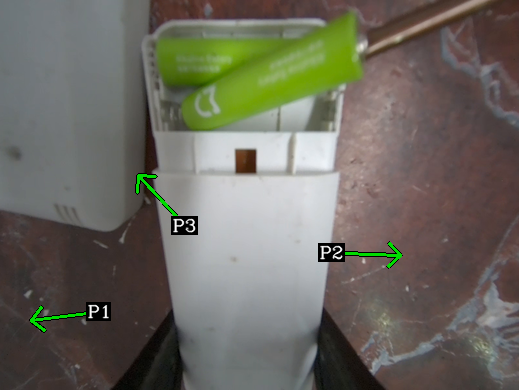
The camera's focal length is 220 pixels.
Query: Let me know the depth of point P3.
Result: Around 2.7 inches.
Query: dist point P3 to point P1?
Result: Around 3.7 inches.
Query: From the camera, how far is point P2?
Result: Around 3.4 inches.
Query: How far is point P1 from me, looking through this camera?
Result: Around 3.8 inches.
